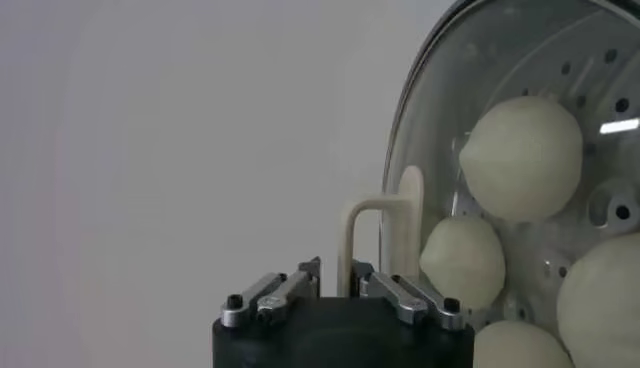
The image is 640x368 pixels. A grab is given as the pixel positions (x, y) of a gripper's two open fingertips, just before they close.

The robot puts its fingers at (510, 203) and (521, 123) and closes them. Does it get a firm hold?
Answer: No

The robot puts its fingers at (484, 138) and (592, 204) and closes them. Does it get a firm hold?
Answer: Yes

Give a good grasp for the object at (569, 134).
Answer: [[506, 233], [526, 90]]

